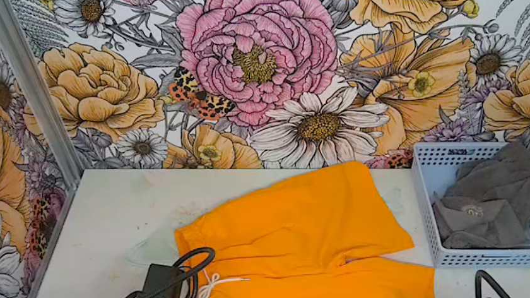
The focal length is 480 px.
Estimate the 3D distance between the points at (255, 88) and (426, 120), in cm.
42.0
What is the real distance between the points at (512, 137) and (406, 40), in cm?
41.7
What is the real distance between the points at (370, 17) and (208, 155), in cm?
52.2
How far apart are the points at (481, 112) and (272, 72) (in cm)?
50.5
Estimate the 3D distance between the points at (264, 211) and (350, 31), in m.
0.439
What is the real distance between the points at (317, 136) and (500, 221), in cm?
46.8
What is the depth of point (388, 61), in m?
1.037
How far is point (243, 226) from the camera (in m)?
1.118
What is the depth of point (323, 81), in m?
1.074
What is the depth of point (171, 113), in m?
1.139
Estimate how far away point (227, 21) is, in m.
0.967
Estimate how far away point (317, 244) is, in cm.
107.6
